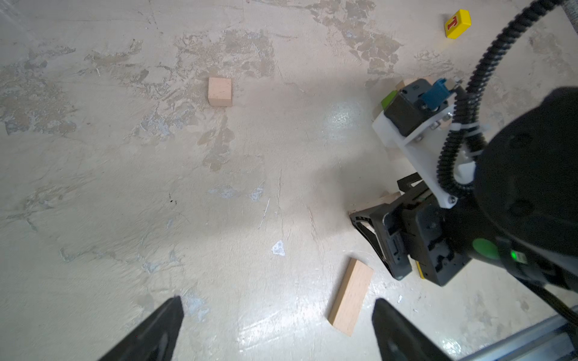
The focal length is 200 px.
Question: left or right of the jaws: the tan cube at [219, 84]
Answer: I'm going with left.

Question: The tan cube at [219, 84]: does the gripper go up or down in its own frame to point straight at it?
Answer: Shift up.

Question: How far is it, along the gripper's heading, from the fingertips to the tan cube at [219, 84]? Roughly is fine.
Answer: The tan cube at [219, 84]: 0.23 metres.

